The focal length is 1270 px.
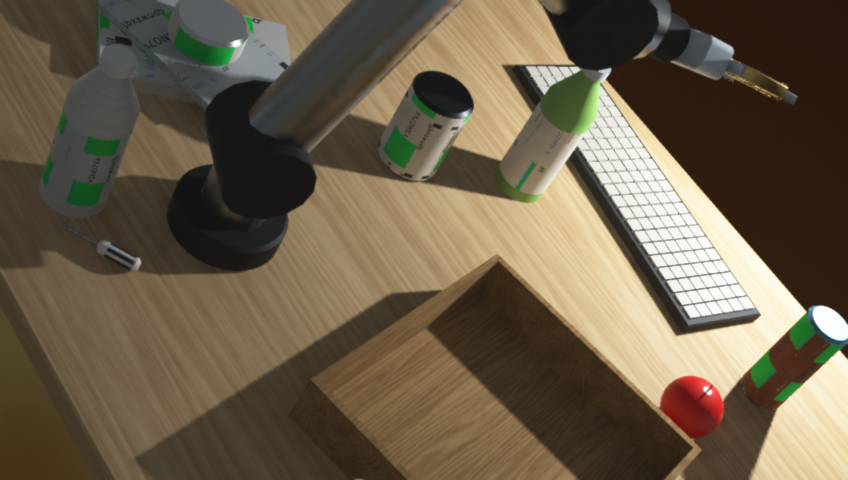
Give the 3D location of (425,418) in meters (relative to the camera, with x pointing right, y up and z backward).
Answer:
(0.001, -0.171, -1.218)

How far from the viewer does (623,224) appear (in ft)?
5.04

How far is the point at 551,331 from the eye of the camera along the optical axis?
1319 millimetres

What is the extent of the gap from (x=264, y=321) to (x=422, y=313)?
0.15 meters

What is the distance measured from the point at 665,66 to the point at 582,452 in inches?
105.18

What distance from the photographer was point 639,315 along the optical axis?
1.46m

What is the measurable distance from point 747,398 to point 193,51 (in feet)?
2.39

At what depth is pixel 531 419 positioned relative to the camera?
4.184 ft

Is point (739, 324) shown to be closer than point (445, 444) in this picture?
No

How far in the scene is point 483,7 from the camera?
1.75 m

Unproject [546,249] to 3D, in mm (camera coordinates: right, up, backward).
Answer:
(141, -11, -1467)

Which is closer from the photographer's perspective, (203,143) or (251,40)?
(203,143)

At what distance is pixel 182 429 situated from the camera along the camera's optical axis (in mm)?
1098

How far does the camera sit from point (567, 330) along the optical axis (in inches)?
51.42

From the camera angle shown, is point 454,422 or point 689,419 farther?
point 689,419

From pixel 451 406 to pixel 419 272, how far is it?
0.565ft

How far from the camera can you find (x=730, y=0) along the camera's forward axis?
4254 millimetres
